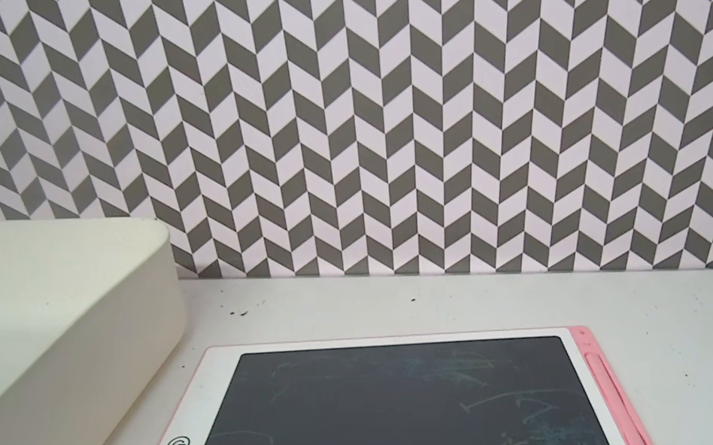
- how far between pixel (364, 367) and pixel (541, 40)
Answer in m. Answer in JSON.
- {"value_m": 0.277}
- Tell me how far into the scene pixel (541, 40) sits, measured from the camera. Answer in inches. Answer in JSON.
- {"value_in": 16.6}
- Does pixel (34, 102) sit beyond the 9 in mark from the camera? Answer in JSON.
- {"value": true}
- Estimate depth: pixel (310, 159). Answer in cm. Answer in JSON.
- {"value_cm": 47.2}
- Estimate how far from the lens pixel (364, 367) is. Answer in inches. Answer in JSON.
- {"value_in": 13.7}
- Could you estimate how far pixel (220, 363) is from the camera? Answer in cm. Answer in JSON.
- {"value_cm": 36.2}
